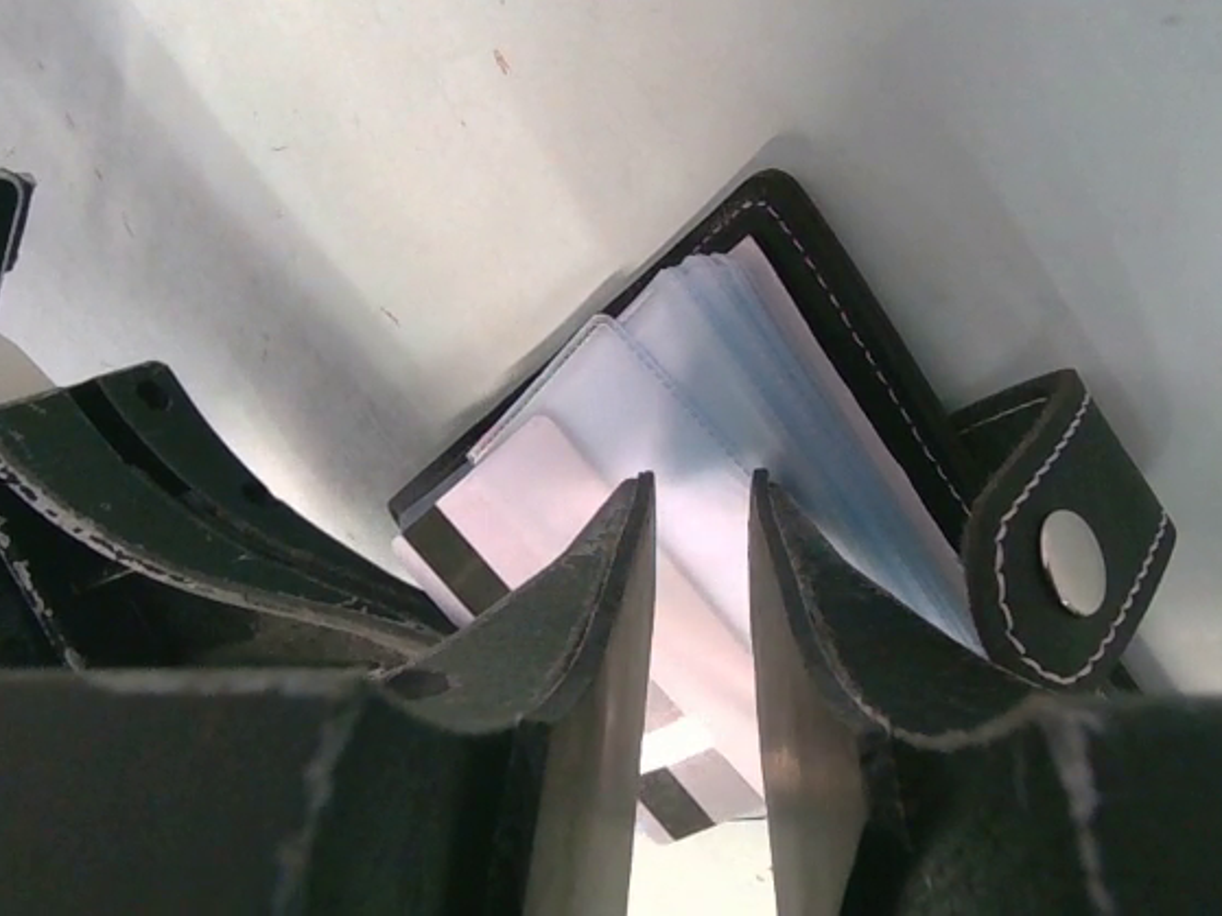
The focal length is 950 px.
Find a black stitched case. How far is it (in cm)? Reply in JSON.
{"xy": [1041, 462], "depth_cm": 9.5}
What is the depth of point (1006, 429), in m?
0.120
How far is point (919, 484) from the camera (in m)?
0.127
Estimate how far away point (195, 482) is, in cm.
20.3
